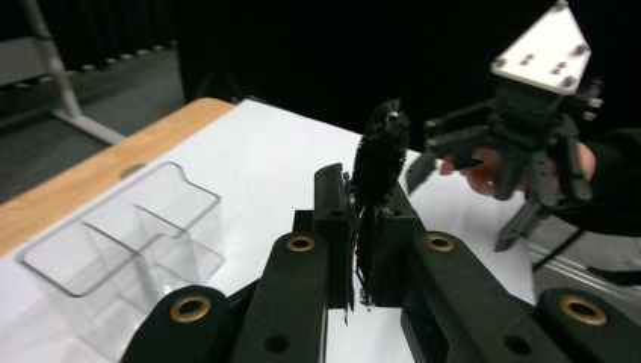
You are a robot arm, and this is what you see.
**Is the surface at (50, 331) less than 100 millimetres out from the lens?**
no

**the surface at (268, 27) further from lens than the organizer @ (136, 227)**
yes

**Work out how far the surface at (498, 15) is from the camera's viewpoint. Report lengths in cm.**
74.7 centimetres

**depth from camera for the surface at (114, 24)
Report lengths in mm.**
2028 millimetres

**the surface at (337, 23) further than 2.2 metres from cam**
no

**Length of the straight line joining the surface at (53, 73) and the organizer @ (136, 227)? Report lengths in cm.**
156.7 centimetres

